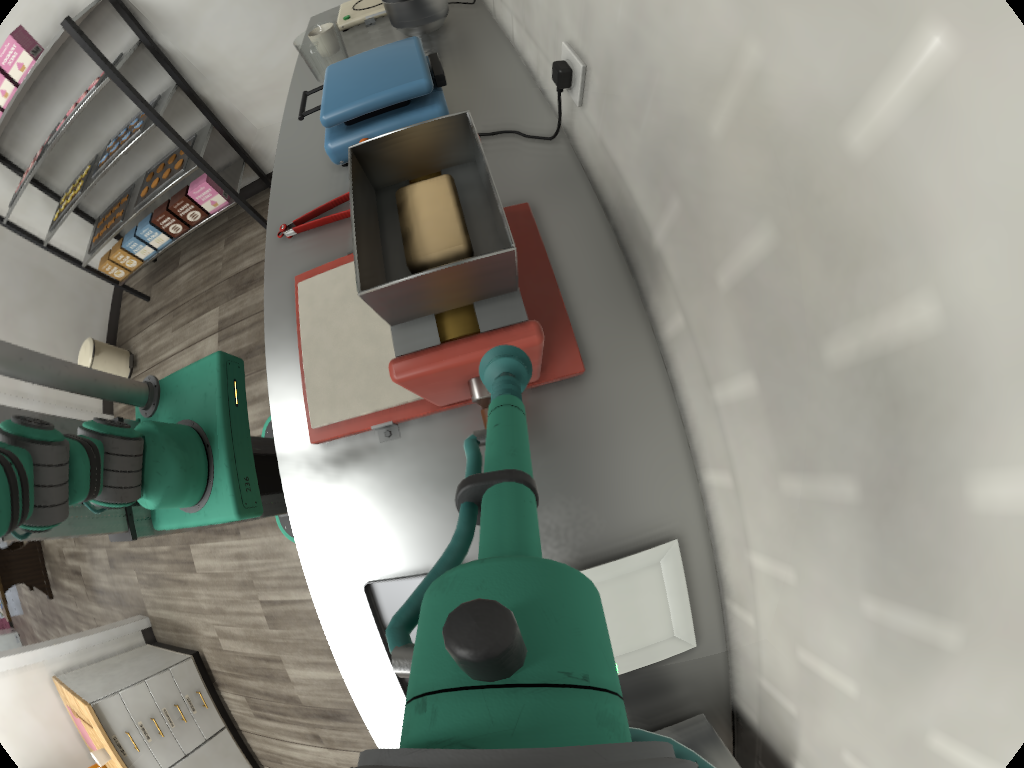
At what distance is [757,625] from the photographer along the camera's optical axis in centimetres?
33.1

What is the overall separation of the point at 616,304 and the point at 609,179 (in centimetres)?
19.1

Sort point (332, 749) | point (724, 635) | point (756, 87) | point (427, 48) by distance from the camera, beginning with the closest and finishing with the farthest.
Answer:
point (756, 87) → point (724, 635) → point (427, 48) → point (332, 749)

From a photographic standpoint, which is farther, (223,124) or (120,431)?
(223,124)

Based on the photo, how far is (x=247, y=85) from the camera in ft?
3.38

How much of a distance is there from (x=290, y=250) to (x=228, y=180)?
160.1 centimetres

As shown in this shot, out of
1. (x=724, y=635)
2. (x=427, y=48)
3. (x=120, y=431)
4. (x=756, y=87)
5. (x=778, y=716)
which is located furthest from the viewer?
(x=427, y=48)

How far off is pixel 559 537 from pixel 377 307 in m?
0.36

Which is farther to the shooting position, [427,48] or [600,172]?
[427,48]

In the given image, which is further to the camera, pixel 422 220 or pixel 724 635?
pixel 724 635

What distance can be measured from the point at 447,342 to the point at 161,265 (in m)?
2.80

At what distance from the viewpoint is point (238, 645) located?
1242 millimetres

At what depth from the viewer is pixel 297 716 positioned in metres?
1.16

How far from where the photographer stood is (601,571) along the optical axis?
17.21 inches

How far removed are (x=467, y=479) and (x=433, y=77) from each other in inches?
30.25

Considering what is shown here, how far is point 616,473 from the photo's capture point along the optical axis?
1.567 ft

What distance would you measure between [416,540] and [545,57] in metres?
0.84

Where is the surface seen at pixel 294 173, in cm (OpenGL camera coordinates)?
(-45.3, 43.8, -60.8)

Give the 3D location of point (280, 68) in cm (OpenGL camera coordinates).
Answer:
(-103.9, 141.6, -103.6)

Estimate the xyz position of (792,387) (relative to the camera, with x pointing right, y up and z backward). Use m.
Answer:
(0.226, -0.003, -0.246)

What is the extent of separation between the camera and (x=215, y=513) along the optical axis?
48.0 centimetres

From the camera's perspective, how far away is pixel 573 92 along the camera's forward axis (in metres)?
0.46

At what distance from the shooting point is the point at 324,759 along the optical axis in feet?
3.62
